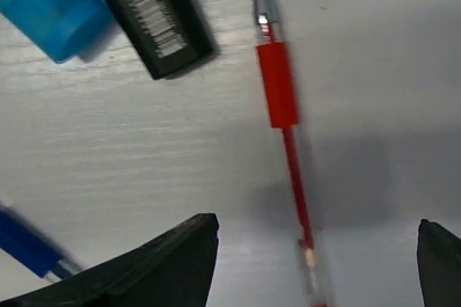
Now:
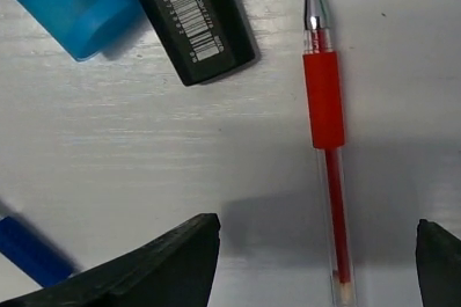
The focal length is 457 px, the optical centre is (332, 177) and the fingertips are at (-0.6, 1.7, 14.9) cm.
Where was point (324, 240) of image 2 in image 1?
[288, 212]
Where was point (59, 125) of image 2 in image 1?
[43, 124]
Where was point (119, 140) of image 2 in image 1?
[98, 134]
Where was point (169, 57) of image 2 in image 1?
[138, 55]
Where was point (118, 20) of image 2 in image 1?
[91, 25]
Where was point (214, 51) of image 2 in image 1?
[178, 47]
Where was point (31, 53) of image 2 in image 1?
[14, 61]
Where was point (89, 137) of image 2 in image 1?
[71, 133]
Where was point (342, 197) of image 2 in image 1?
[300, 170]
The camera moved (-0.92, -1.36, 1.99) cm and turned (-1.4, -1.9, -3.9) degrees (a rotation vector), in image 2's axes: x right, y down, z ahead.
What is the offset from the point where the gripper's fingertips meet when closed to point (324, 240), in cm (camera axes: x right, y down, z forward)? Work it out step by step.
Same point in image 1: (288, 212)
Lens distortion: small
Corrected for the turn = (288, 212) rotated by (1.4, 1.9, 3.9) degrees = (301, 198)
Shift in y = 198 − 240 = -42 px
Pixels from centre = 198 − 177 = 21 px
Depth = (focal length × move down − pixels from centre × move ahead) / shift = (457 × (-1.36) − 21 × 1.99) / (-42) = (-621.52 − 41.79) / (-42) = -663.31 / (-42) = 15.8 cm
Right of the camera = (x − centre x) × depth / focal length = (324 − 332) × 15.8 / 457 = -0.3 cm
Down from the camera = (y − centre y) × depth / focal length = (240 − 177) × 15.8 / 457 = 2.2 cm
Offset = (right, down, depth) − fingertips = (-0.3, 2.2, 15.8) − (-0.6, 1.7, 14.9) = (0.3, 0.5, 0.9) cm
Between the fingers? yes
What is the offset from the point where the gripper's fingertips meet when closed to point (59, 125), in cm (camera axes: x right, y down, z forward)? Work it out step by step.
Same point in image 1: (43, 124)
Lens distortion: small
Corrected for the turn = (43, 124) rotated by (1.4, 1.9, 3.9) degrees = (67, 95)
Shift in y = 95 − 125 = -30 px
Pixels from centre = 95 − 177 = -82 px
Depth = (focal length × move down − pixels from centre × move ahead) / shift = (457 × (-1.36) − (-82) × 1.99) / (-30) = (-621.52 − (-163.18)) / (-30) = -458.34 / (-30) = 15.3 cm
Right of the camera ≈ -9.3 cm
Down from the camera ≈ -1.8 cm
Offset = (right, down, depth) − fingertips = (-9.3, -1.8, 15.3) − (-0.6, 1.7, 14.9) = (-8.7, -3.5, 0.4) cm
Between the fingers? no
